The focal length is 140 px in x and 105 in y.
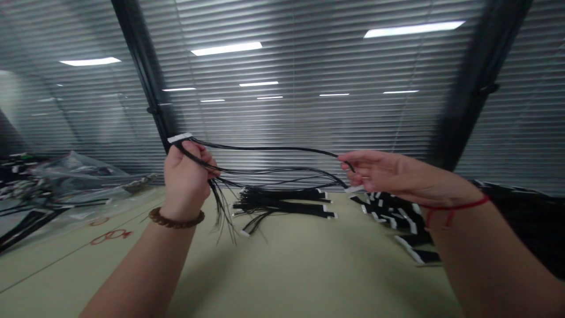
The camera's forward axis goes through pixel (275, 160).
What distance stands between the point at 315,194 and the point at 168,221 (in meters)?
0.473

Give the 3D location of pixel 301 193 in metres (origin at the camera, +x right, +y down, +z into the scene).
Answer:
(0.103, 0.172, 0.549)

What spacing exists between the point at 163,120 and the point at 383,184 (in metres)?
0.735

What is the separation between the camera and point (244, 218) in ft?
1.354

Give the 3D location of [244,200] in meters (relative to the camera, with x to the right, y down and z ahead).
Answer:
(-0.110, 0.195, 0.511)

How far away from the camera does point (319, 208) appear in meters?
0.444

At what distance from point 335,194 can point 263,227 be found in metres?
0.316

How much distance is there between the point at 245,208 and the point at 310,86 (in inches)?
23.33

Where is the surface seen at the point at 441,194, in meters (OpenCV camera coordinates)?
(0.183, 0.051, 0.154)

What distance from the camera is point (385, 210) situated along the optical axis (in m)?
0.407

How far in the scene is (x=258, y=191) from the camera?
586 mm

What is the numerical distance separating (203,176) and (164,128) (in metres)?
0.555

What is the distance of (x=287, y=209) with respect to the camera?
44.5 cm

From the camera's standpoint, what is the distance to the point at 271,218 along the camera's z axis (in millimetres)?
409

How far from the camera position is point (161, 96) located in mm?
534

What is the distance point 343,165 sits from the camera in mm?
218

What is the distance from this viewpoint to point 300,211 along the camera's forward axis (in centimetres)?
43.6
